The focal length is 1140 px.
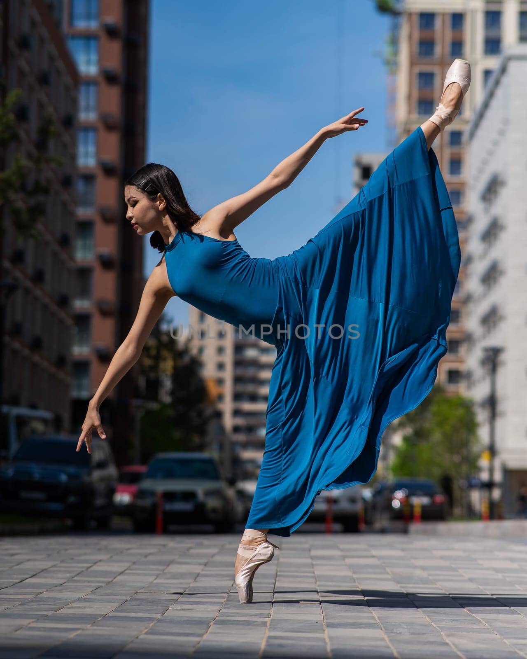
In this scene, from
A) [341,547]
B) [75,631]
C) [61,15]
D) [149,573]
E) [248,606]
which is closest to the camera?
[75,631]

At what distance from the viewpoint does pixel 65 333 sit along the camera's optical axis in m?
63.1

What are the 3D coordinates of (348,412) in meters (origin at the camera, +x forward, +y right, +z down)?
(5.86, 0.44, 0.42)

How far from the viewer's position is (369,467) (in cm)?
577

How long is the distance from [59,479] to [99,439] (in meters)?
6.63

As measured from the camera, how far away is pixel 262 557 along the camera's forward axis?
18.8 feet

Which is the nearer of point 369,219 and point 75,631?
point 75,631

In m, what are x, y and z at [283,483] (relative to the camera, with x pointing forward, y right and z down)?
(5.77, 0.10, 0.77)

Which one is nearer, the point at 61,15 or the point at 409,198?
the point at 409,198

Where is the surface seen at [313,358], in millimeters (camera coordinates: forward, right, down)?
(5910, 261, 152)

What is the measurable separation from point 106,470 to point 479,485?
66.4ft

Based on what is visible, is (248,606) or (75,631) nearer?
(75,631)

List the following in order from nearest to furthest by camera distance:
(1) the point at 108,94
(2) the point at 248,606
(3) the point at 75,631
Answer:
(3) the point at 75,631 < (2) the point at 248,606 < (1) the point at 108,94

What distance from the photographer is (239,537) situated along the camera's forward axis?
1627 centimetres

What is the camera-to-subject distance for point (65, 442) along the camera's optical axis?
21578mm

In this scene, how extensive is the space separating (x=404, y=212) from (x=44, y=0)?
171 feet

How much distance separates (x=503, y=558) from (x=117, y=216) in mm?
69414

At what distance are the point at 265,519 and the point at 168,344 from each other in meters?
62.5

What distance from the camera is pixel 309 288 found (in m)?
5.97

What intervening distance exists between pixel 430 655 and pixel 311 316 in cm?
214

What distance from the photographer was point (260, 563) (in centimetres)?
572

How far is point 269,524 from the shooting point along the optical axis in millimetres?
5730

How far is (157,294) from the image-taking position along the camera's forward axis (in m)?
6.08
